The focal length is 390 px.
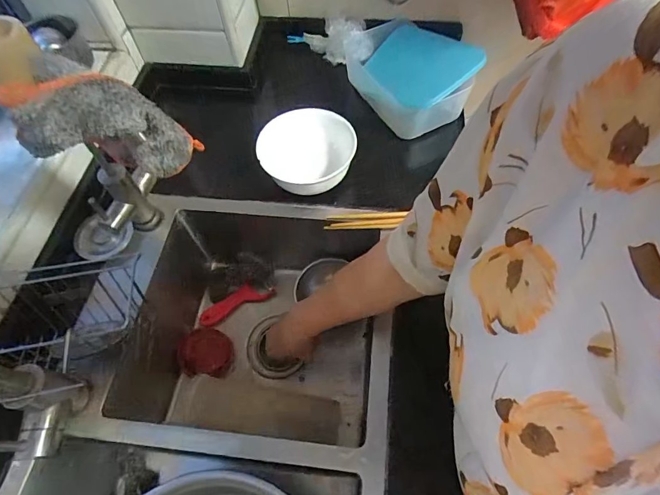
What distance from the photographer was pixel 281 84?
793 millimetres

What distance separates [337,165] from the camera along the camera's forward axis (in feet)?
1.966

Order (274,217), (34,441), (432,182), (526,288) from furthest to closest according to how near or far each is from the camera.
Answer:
(274,217)
(34,441)
(432,182)
(526,288)

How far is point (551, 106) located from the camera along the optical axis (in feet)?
0.706

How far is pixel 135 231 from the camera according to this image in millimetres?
605

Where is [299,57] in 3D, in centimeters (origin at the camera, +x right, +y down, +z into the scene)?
(-6.3, -38.9, 79.9)

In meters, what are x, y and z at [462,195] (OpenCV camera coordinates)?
(0.102, -0.040, 0.300)

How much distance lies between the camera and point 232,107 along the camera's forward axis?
82.8 centimetres

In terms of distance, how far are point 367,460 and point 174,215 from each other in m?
0.458

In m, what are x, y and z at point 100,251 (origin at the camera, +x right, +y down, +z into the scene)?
(-0.343, 0.006, 0.589)

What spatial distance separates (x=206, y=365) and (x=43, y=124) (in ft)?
1.575

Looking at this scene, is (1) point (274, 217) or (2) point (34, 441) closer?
(2) point (34, 441)

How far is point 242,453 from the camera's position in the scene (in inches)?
17.54

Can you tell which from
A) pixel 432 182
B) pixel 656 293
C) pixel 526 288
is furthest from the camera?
pixel 432 182

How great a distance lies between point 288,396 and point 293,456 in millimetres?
169

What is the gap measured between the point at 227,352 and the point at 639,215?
65.8 centimetres

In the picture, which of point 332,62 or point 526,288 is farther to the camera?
point 332,62

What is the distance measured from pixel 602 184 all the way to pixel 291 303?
627 millimetres

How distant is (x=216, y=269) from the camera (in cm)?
75.2

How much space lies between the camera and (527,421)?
0.243 meters

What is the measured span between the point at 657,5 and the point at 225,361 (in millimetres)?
699

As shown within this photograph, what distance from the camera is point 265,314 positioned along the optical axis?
78.2cm

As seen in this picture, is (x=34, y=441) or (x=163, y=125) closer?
(x=163, y=125)
